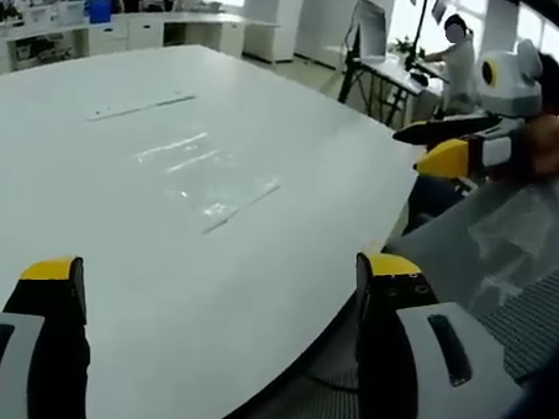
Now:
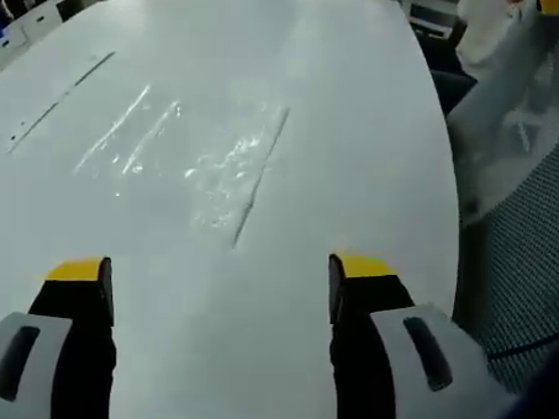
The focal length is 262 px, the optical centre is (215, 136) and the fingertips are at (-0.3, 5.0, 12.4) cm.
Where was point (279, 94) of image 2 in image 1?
[284, 177]
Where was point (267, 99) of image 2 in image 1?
[276, 176]
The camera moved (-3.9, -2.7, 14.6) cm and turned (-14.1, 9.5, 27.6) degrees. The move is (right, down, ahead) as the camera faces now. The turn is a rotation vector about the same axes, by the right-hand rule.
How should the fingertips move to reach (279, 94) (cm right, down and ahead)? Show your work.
Same point in image 1: (284, 177)
Lens distortion: small
Corrected for the turn = (284, 177) rotated by (14.1, -9.5, -27.6) degrees = (236, 89)
Parallax in x = 236 - 279 = -43 px
Pixels from centre = 236 - 215 = 21 px
Depth = (focal length * move right - pixels from centre * move ahead) / parallax = (262 * (-3.9) - 21 * 14.6) / (-43) = (-1021.8 - 306.6) / (-43) = -1328.4 / (-43) = 30.9 cm
Right of the camera ≈ 7.8 cm
Down from the camera ≈ -5.2 cm
From the fingertips = (right, down, depth) - fingertips = (7.8, -5.2, 30.9) - (-0.3, 5.0, 12.4) = (8.1, -10.2, 18.5) cm
Between the fingers? no
